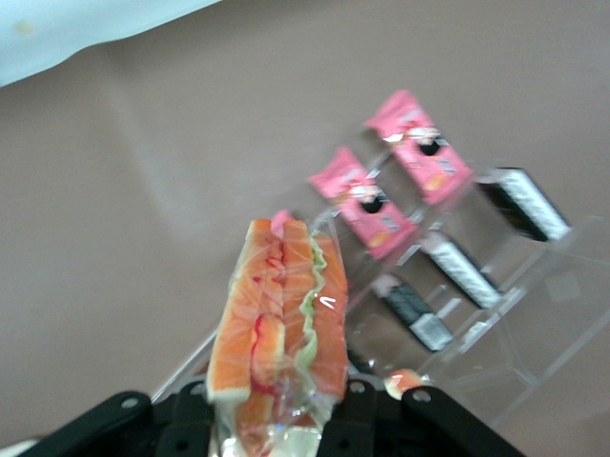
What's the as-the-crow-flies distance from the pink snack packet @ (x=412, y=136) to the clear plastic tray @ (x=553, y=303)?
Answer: approx. 297 mm
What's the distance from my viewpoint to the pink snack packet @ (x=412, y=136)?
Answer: approx. 397 mm
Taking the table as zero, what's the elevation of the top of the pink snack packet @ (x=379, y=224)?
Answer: approx. 67 mm
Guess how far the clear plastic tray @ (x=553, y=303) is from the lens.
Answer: approx. 475 mm
